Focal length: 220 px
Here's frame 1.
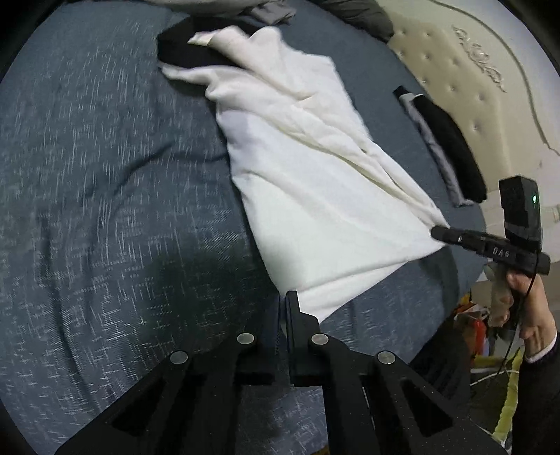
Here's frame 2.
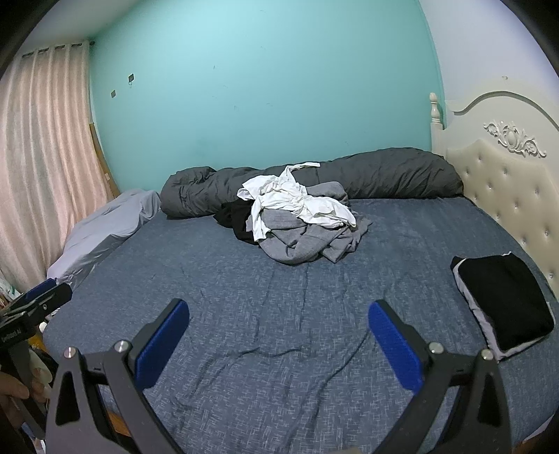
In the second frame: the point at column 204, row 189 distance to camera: 112.1 cm.
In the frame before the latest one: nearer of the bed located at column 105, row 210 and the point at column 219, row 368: The point at column 219, row 368.
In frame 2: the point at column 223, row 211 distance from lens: 102.2 cm.
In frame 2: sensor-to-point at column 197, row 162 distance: 141.1 cm.
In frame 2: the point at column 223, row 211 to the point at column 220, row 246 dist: 23.0 cm.
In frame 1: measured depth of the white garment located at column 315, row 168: 17.8 cm.
